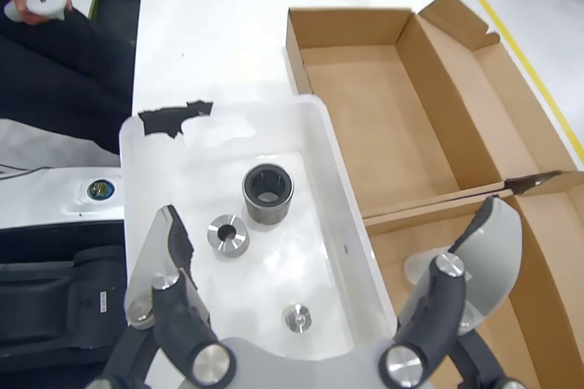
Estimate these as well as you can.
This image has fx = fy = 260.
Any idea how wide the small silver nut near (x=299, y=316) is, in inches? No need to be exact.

1

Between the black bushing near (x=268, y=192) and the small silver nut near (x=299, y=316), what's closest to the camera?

small silver nut

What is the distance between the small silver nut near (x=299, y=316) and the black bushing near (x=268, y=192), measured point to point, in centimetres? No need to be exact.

14

